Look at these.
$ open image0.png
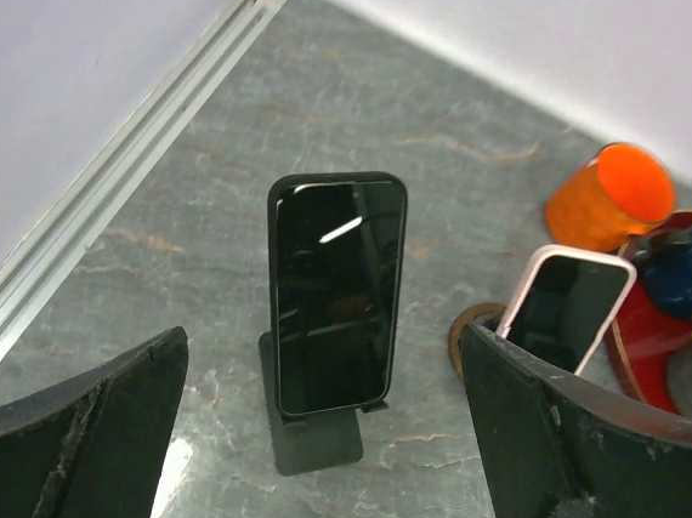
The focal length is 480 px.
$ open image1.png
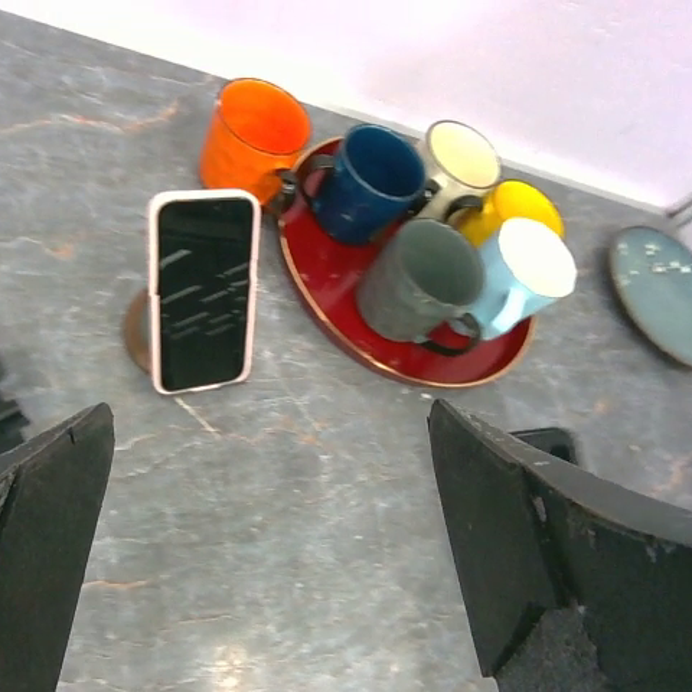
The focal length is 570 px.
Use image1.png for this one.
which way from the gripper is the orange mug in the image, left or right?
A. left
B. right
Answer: A
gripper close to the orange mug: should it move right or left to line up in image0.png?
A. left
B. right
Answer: B
